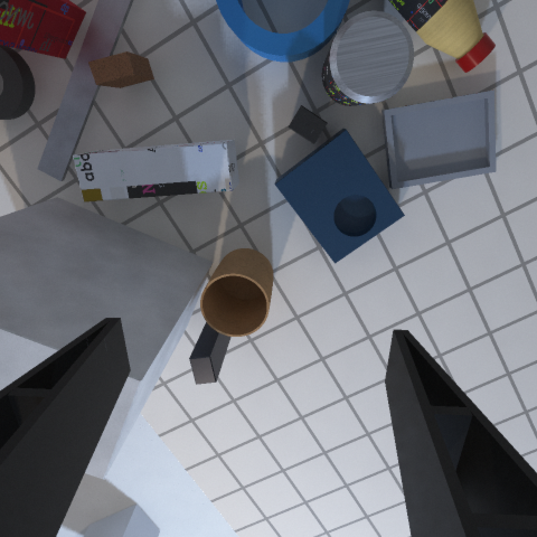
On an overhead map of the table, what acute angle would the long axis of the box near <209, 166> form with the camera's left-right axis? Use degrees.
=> ~6°
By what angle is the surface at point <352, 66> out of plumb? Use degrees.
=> ~90°
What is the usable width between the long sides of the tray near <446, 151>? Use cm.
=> ~6.1 centimetres
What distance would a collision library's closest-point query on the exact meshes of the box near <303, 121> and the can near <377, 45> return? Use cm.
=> ~2.0 centimetres
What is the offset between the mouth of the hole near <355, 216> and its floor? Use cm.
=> ~1.4 centimetres
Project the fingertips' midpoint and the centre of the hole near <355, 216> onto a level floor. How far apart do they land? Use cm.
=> ~7.0 centimetres
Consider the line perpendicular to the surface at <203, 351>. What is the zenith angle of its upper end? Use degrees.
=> ~89°
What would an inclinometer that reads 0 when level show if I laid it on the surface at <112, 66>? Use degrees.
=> ~0°
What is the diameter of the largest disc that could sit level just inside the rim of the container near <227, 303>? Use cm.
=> ~5.7 centimetres
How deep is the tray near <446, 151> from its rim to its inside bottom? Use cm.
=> ~0.8 centimetres
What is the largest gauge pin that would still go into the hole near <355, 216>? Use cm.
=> ~4.0 centimetres
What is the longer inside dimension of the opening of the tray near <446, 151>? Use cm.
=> ~8.6 centimetres
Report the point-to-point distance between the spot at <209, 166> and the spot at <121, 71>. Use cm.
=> ~10.0 centimetres
